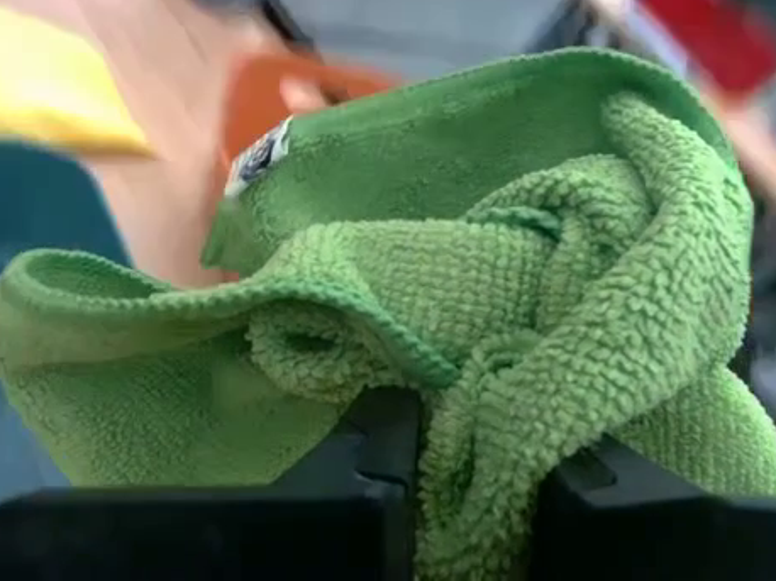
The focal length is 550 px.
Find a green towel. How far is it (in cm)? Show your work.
Location: (482, 239)
Edges: (48, 448), (747, 248)
Size in pixels = sqrt((747 - 48)^2 + (448 - 248)^2) = 727 px
True size ≈ 13.3 cm
Depth = focal length * true size / size in pixels = 550 * 13.3 / 727 = 10.1 cm
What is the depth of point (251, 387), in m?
0.107
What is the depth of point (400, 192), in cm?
12.7
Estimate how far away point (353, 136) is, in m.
0.123
